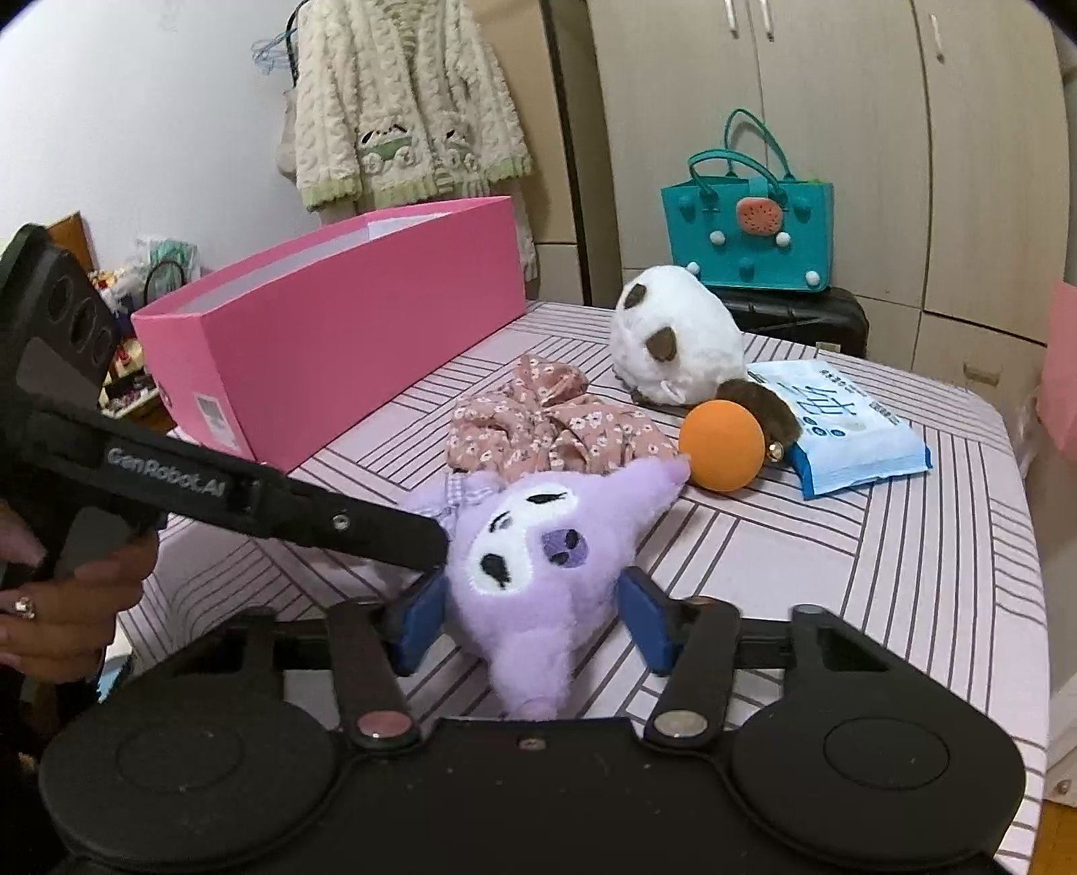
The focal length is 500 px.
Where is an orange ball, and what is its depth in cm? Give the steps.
Pixel: (723, 441)
Edge pixels: (706, 401), (739, 488)
Apparent size = √((739 - 706)² + (488 - 401)²) = 93 px
Actual size ≈ 4.0 cm
Distance = focal length × actual size / apparent size = 500 × 4.0 / 93 = 21.5 cm
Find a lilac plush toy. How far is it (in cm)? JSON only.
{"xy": [540, 548], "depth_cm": 14.9}
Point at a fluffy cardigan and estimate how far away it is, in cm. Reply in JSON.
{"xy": [405, 114], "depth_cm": 87.3}
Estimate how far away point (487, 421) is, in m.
0.24
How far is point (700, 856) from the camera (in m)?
0.03
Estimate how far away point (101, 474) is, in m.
0.09
